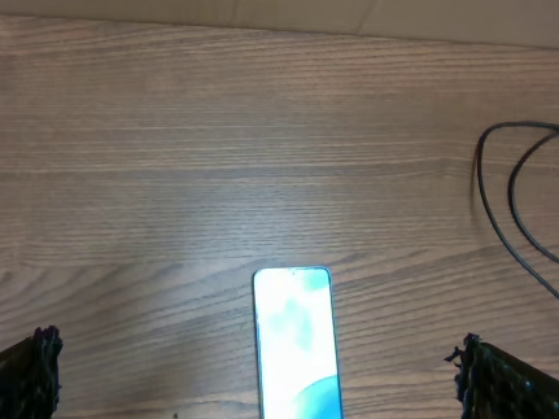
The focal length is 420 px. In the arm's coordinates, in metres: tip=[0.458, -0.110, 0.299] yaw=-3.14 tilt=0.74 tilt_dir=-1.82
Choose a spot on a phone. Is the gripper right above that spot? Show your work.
Phone: pixel (301, 396)
Going straight down, the gripper lands at: (188, 330)
Gap right in the picture ≈ 0.103 m
Gap up in the picture ≈ -0.057 m
Picture right, in the arm's axes = (cos(yaw), sin(yaw)) = (cos(-3.14), sin(-3.14)) = (-1.000, -0.002)
Picture up, in the arm's axes = (-sin(yaw), cos(yaw)) = (0.002, -1.000)
Move = gap right × picture right + gap up × picture up = 0.103 × (-1.000, -0.002) + (-0.057) × (0.002, -1.000) = (-0.103, 0.057) m
Goal = tip + move = (0.458, -0.110) + (-0.103, 0.057) = (0.355, -0.053) m
Distance to move = √((-0.103)² + 0.057²) = 0.118 m
Lined up (within 0.02 m)? 0.118 ≥ 0.02, so no
